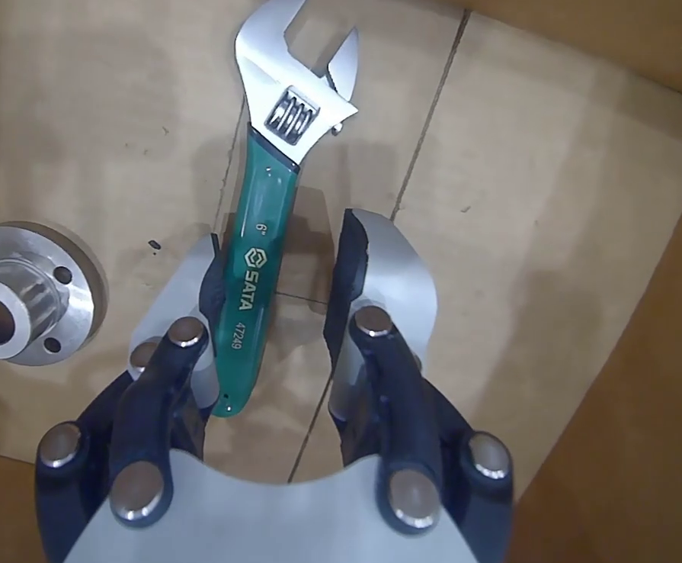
| farther object (the wrench @ [265, 212] | the spot at pixel [534, 316]) | The spot at pixel [534, 316]. |
| the spot at pixel [161, 261] distance to camera | 13.7 cm. |
| further back: the spot at pixel [666, 281] or the spot at pixel [530, 500] | The spot at pixel [530, 500]. |
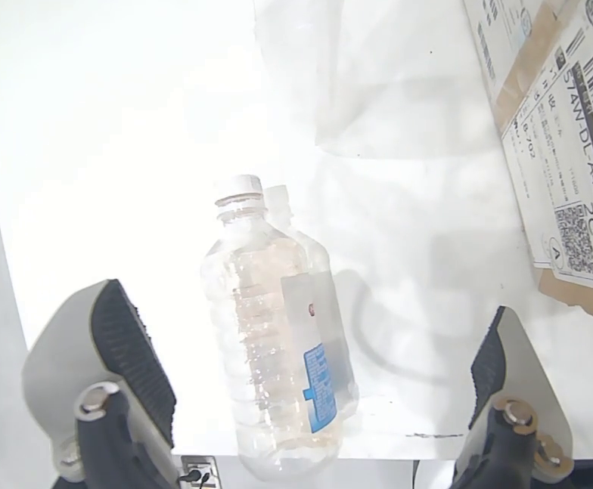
| farther object (the spot at pixel [190, 224] | the bottle @ [277, 335]) | The spot at pixel [190, 224]. |
| the desk @ [130, 79] distance to camera | 30.6 cm. |
| further back: the spot at pixel [462, 71] or the spot at pixel [13, 394] | The spot at pixel [13, 394]. |
